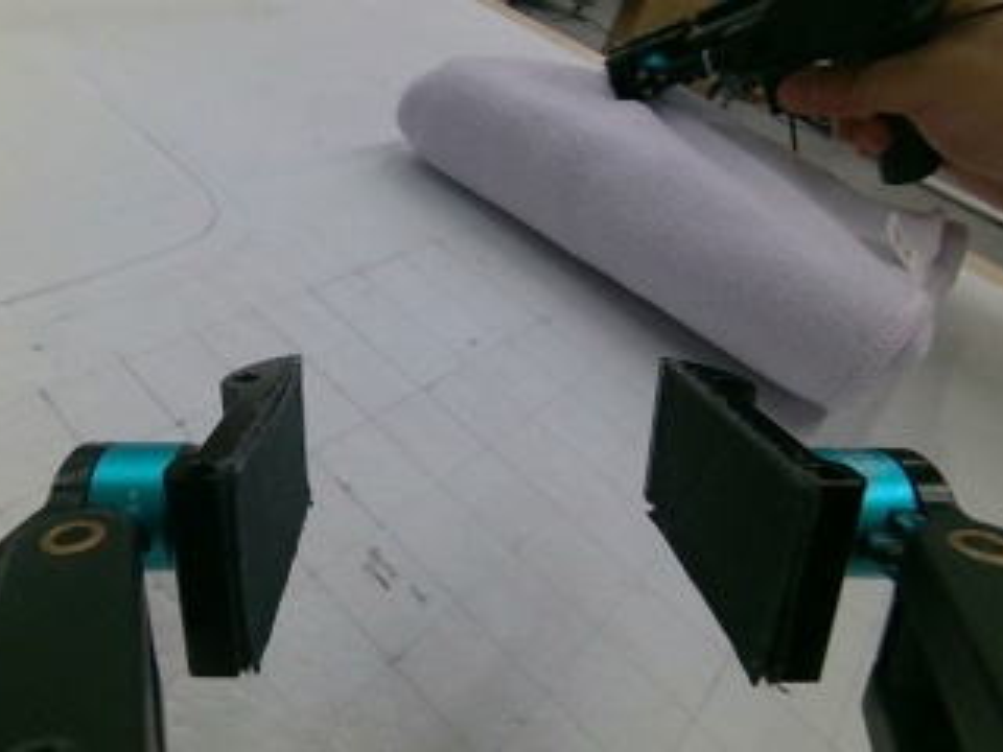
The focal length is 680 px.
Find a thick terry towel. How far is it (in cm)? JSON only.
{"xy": [797, 274], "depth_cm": 20.3}
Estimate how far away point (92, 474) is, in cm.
7.8
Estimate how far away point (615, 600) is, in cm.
15.2
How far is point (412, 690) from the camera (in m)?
0.12
